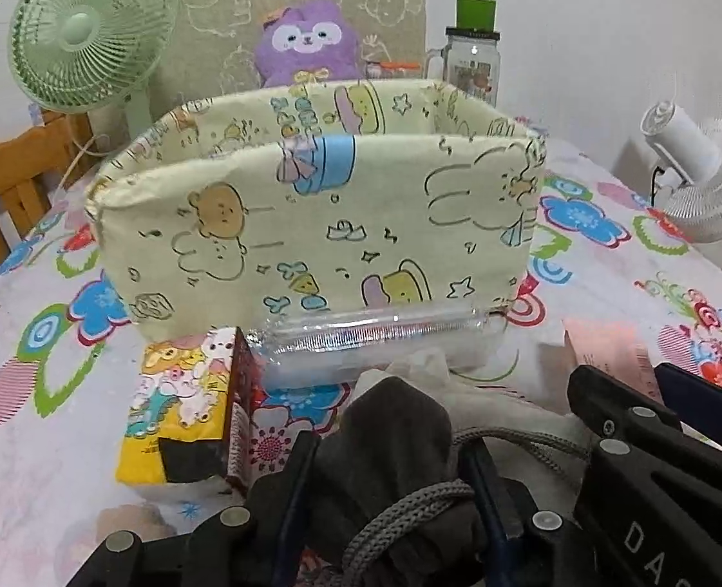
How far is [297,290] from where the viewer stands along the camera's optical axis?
172mm

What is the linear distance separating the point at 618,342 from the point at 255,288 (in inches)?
6.20

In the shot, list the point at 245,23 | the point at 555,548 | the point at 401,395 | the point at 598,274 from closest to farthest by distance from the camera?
the point at 555,548
the point at 401,395
the point at 598,274
the point at 245,23

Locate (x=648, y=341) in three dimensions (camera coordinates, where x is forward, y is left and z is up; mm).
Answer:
(184, -166, -23)

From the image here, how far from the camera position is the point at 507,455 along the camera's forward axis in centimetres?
12.5

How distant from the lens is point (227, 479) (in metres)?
0.12

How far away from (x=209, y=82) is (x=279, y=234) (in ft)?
1.74

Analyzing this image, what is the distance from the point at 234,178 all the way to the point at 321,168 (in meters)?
0.03

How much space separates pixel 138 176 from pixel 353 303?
10.9 centimetres

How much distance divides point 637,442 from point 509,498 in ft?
0.12

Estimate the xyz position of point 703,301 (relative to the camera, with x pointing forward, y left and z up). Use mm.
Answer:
(211, -250, 3)

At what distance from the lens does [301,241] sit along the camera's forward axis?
0.516ft

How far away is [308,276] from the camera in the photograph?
6.62 inches

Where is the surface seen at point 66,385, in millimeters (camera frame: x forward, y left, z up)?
(179, 173, -47)

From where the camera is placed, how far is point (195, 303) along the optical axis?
166mm

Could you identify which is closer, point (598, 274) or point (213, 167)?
point (213, 167)

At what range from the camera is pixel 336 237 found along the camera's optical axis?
159 millimetres

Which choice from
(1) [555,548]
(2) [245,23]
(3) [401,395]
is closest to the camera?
(1) [555,548]

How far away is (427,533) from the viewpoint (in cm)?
7.4

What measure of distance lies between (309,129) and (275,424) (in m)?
0.20

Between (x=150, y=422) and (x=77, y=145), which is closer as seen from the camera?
(x=150, y=422)

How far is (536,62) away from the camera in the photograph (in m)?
0.56

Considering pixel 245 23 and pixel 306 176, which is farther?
pixel 245 23
